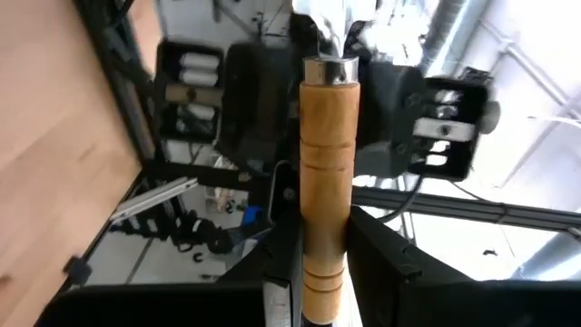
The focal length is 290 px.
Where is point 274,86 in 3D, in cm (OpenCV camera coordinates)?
(-0.9, -4.0, 14.8)

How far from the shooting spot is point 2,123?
290 mm

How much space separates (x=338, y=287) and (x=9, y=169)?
1.216ft

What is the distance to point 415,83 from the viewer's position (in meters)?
0.15

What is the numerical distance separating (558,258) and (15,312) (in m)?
2.58

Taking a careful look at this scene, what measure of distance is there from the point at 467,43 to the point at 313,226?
15.362ft

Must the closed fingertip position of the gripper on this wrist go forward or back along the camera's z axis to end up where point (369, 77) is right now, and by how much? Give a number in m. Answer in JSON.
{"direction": "forward", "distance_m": 0.037}

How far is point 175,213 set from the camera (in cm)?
68.1

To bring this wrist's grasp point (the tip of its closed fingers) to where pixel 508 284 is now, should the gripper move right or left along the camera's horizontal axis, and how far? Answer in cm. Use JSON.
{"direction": "right", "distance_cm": 1.6}

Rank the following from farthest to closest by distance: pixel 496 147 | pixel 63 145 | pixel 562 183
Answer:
pixel 496 147
pixel 562 183
pixel 63 145

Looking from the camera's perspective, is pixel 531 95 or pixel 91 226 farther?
pixel 531 95

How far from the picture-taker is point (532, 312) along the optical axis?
0.04 meters

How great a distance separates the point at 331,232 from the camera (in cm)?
9.4

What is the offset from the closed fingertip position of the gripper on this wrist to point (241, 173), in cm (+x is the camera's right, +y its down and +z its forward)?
(-10.4, -0.7, 43.2)

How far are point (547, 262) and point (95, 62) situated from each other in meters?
2.61

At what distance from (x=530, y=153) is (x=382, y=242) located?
11.399 ft

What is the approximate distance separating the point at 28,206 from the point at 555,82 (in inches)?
136.61

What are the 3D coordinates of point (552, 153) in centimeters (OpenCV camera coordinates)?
(224.7, -11.1, 251.7)

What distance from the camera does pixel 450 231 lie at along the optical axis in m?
3.30

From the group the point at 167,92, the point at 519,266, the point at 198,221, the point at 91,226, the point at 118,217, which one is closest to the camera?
the point at 167,92

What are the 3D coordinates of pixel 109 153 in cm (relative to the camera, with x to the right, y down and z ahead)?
(-28.4, -2.1, 45.2)

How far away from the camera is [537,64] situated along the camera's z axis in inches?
106.89

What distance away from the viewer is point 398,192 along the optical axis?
1.754 feet

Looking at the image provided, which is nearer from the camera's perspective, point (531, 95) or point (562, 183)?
point (562, 183)

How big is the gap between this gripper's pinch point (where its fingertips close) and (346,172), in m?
0.03

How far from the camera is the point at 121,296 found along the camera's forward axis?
36 mm

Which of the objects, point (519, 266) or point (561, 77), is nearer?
point (519, 266)
